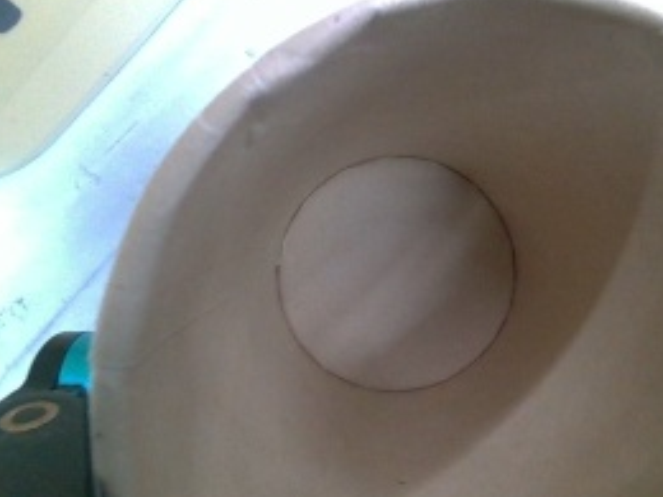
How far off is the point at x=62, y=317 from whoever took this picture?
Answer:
~0.128 metres.
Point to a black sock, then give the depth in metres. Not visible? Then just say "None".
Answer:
None
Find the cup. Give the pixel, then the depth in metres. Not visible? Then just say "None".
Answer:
x=475, y=309, 0.108 metres
